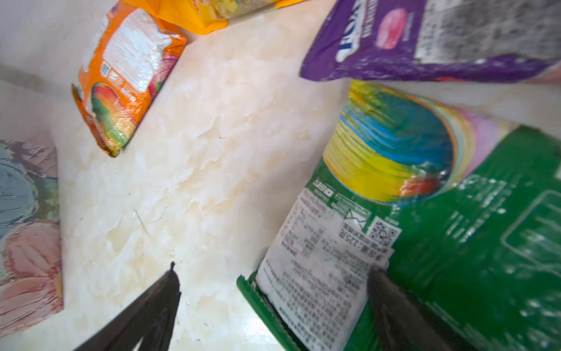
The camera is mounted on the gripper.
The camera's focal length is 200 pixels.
Q1. If the camera fired its flash, would the purple packet at (489, 40) catch more of that light than the orange chip packet at (137, 46)?
A1. Yes.

Q2. Would it be wrong to deny that the purple packet at (489, 40) is to the right of the orange chip packet at (137, 46), from the camera's perspective?
A2. Yes.

Q3. If a horizontal line swept down the image from its top edge, which would it touch first, the green packet at (429, 198) or the orange chip packet at (137, 46)?
A3. The orange chip packet.

Q4. Which has fewer pixel columns between it and the image's left edge: the purple packet at (489, 40) or the orange chip packet at (137, 46)?
A4. The orange chip packet.

Q5. If the green packet at (429, 198) and the orange chip packet at (137, 46) were slid sideways until both sat on one line of sight from the camera, which would be hidden behind the other, the green packet at (429, 198) or the orange chip packet at (137, 46)?
A5. The orange chip packet.

